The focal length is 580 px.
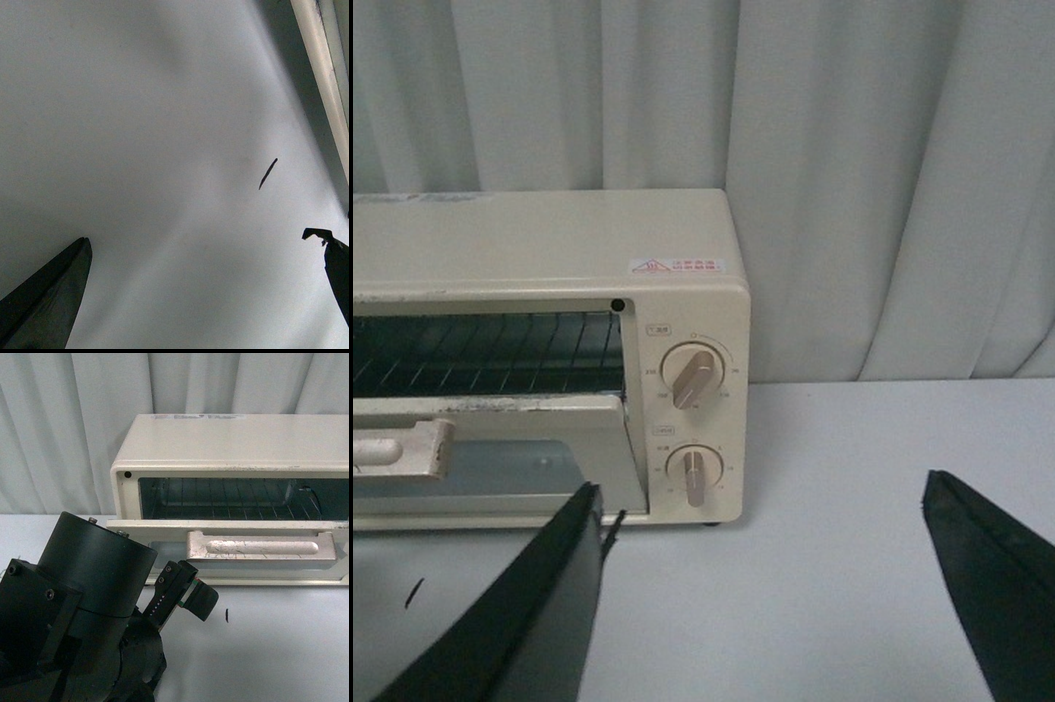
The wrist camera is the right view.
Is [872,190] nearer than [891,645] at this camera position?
No

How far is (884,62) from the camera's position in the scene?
44.2 centimetres

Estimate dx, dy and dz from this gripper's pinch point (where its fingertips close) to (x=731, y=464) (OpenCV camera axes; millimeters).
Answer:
(13, 50, 277)

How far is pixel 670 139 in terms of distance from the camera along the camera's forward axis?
1.522 feet

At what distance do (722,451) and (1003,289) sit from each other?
32.4 centimetres

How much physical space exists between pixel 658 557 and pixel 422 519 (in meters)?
0.165

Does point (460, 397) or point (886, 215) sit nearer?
point (460, 397)

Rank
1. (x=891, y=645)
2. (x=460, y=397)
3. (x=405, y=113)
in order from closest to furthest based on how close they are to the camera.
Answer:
(x=460, y=397) → (x=891, y=645) → (x=405, y=113)

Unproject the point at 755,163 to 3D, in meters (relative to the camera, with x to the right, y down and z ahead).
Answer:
(0.041, -0.150, 0.469)

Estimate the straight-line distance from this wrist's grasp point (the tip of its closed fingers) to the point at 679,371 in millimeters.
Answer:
236

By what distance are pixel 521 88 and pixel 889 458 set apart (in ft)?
1.382

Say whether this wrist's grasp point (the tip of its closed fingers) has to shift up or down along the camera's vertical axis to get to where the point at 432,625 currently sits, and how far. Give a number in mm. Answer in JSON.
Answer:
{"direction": "down", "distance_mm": 152}

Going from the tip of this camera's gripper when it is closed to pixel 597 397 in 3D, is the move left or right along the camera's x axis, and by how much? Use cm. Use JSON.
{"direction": "left", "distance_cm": 5.4}

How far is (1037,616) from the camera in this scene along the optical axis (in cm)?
7.2

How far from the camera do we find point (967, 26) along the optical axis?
1.329ft

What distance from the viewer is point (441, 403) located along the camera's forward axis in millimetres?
261

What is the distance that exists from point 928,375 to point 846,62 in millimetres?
319

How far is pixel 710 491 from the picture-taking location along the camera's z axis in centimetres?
39.0

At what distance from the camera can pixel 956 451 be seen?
51.7 cm

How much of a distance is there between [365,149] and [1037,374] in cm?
66.9

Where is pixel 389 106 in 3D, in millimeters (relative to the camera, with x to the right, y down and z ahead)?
(-238, -185, 434)

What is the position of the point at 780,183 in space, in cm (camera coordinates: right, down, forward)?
(6.3, -13.7, 48.0)

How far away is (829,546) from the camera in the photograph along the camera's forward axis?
1.392 feet

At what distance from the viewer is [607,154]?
46.2cm

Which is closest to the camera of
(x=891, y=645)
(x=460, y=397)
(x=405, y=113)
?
(x=460, y=397)

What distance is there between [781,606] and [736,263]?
0.736 ft
